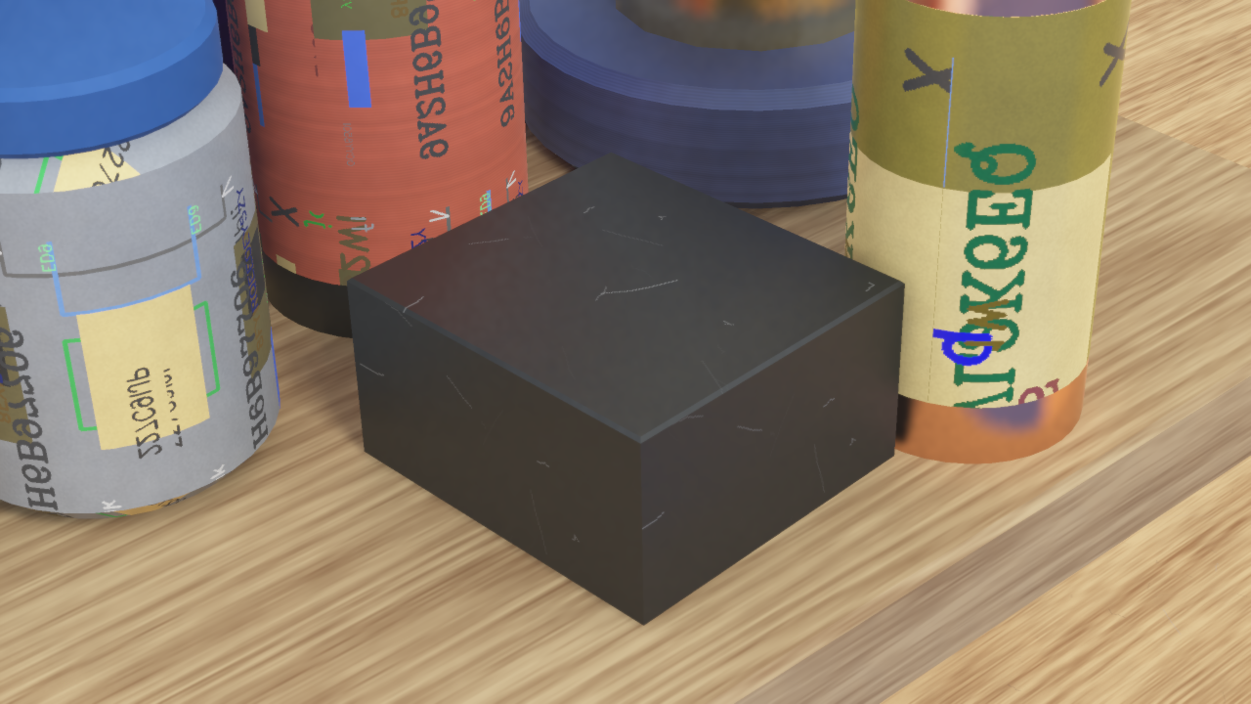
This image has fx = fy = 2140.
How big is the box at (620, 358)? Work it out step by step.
Physical span ≈ 10.4 cm
Edges: (430, 240), (836, 493)
Span in pixels = √((836 - 430)² + (493 - 240)²) = 478 px
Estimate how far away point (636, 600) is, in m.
0.425
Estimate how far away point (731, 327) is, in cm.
43.5
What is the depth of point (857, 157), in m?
0.454
